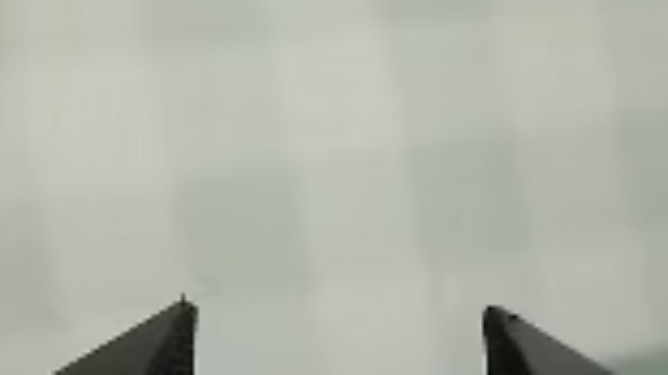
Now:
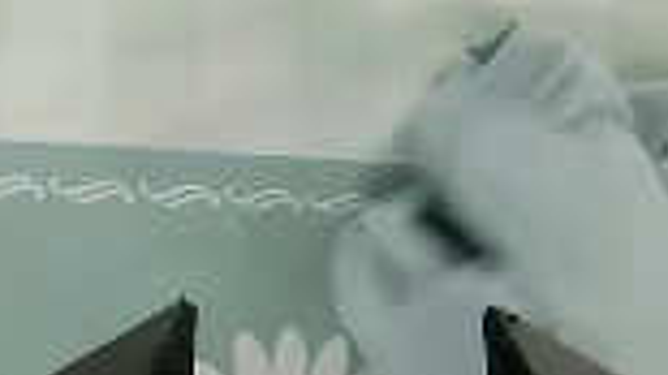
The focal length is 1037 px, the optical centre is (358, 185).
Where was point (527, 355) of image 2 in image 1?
on the gripper
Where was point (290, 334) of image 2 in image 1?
out of view
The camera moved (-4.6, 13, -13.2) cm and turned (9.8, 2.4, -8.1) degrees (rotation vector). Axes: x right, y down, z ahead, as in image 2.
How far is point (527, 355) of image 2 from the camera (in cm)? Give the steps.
In image 1: it moves with the camera, so can't triangulate
Depth by eye: about 10.6 cm
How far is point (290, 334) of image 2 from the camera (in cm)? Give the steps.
In image 1: out of view, so can't triangulate
Depth by eye: about 41.9 cm
